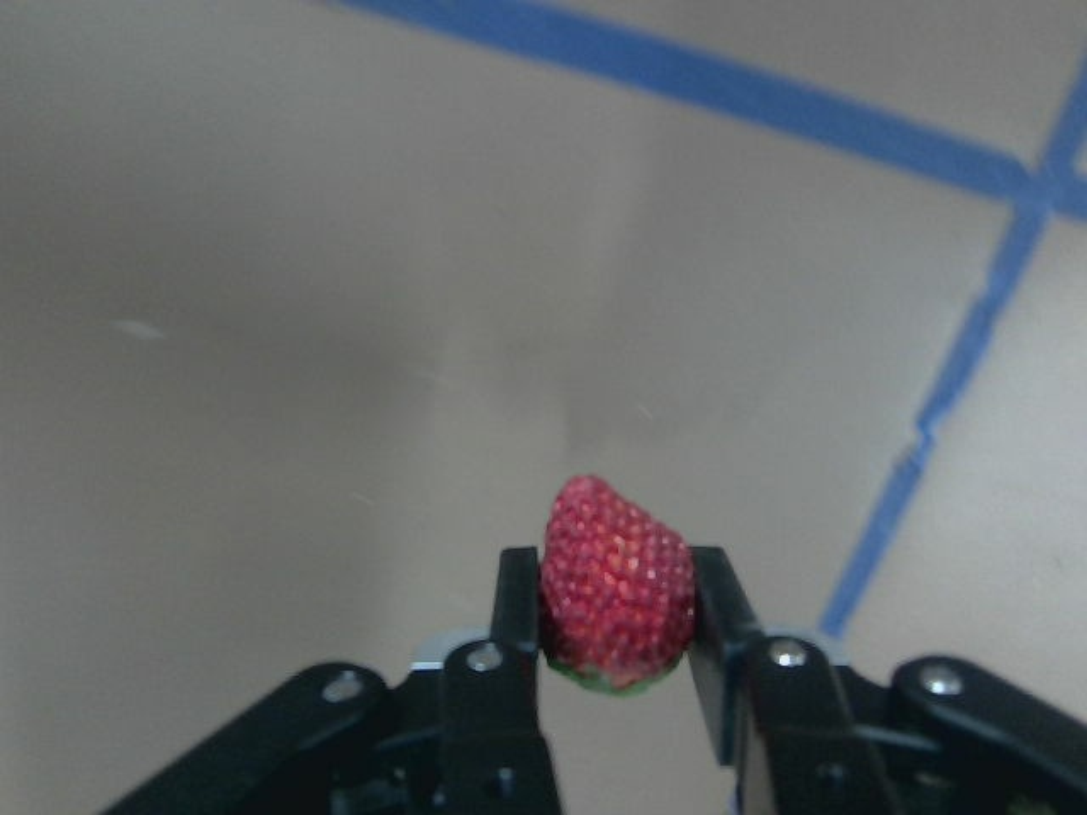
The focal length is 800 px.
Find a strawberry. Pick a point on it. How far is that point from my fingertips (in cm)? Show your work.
Where the fingertips would meet: pixel (614, 597), depth ~ 15.9 cm
Strawberry: pixel (617, 569), depth ~ 13.5 cm
Forward = object depth - fingertip depth = 13.5 - 15.9 = -2.4 cm
Right of the fingertips ~ -0.1 cm
Down from the fingertips ~ -1.1 cm
Distance = sqrt(forward**2 + right**2 + down**2) = sqrt((-2.4)**2 + (-0.1)**2 + (-1.1)**2) = 2.6 cm
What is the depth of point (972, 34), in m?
0.153
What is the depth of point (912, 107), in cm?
15.8
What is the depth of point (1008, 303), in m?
0.182
